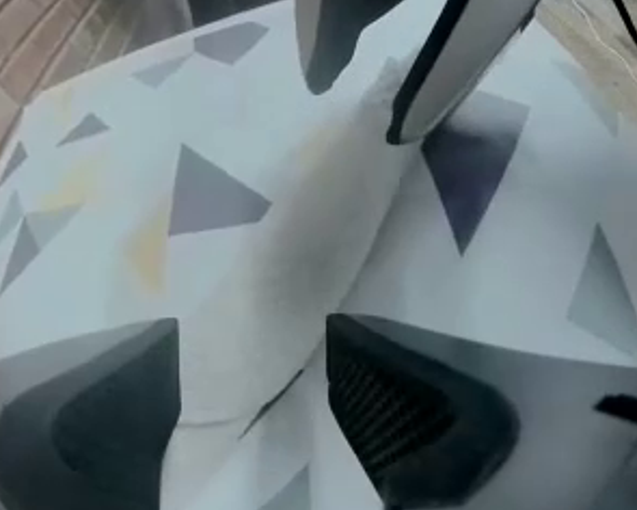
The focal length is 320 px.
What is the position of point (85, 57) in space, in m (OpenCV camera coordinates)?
(-0.421, -0.342, 0.416)

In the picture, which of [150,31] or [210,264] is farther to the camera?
[150,31]

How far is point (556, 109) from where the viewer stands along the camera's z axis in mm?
188

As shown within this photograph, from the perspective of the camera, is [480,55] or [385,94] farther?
[385,94]

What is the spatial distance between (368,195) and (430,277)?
58 mm

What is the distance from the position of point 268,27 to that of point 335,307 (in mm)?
275

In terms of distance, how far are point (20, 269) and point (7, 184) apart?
13.0cm

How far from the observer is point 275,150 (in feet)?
0.70

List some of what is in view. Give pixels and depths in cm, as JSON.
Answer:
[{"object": "towel", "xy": [283, 234], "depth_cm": 19.1}]

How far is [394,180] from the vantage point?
19.1cm

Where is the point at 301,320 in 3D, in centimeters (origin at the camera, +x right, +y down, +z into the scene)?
(-0.8, 3.4, 17.3)

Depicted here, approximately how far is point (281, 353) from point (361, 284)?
2.09 inches

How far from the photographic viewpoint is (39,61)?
0.32 m

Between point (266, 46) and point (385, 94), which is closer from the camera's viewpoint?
point (385, 94)

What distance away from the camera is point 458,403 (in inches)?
2.34

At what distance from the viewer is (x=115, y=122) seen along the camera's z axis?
25.5 cm

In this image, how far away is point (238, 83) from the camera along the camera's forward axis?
9.59 inches

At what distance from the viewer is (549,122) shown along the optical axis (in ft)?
0.61
